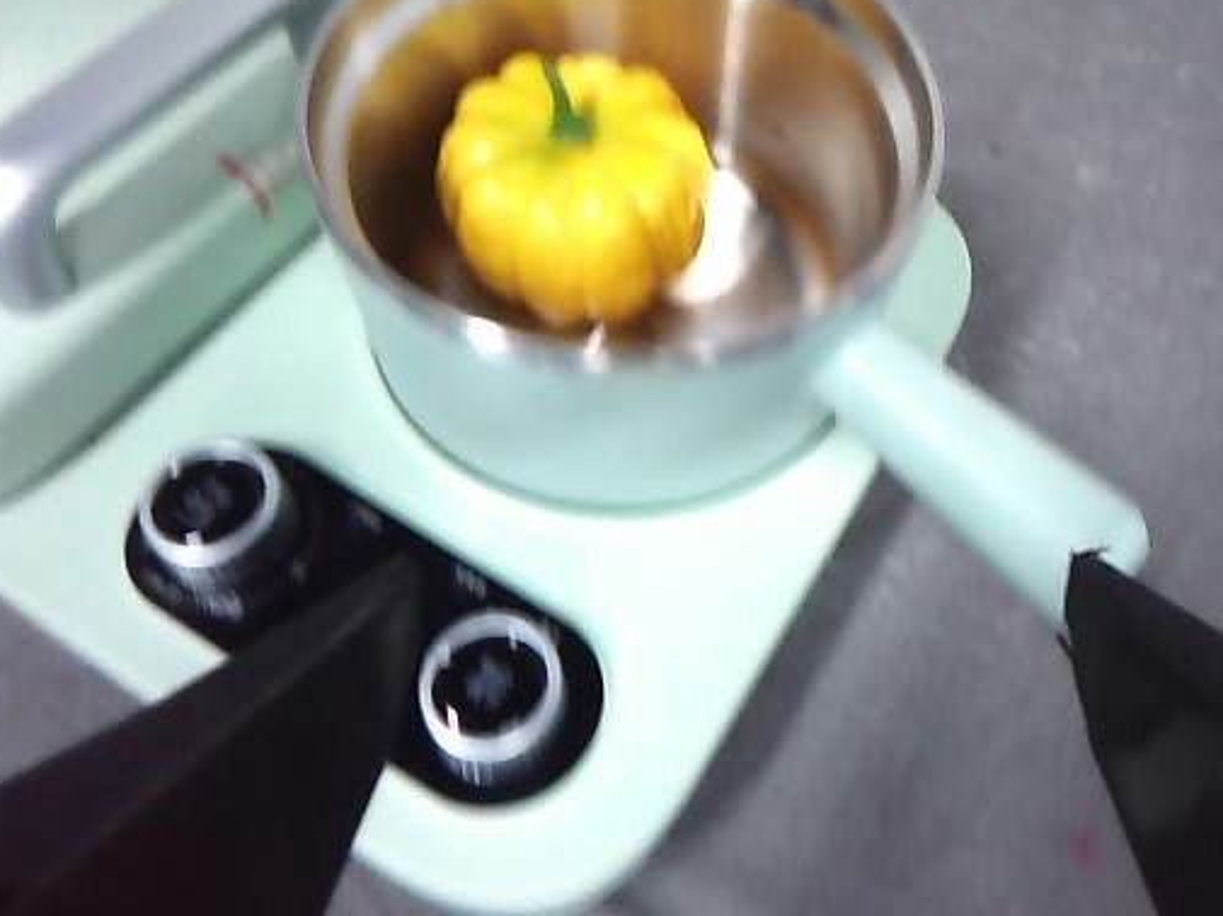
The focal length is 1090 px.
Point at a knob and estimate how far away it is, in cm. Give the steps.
Pixel: (490, 674)
Edge pixels: (491, 611), (491, 786)
Size in the image = 786 - 611 = 175 px
Actual size: about 3.9 cm
Distance = focal length * actual size / size in the image = 1090 * 3.9 / 175 = 24.3 cm
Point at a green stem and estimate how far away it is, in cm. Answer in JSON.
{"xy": [570, 127], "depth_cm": 30.4}
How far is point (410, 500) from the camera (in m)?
0.297
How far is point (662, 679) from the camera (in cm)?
27.8
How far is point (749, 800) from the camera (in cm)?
31.8
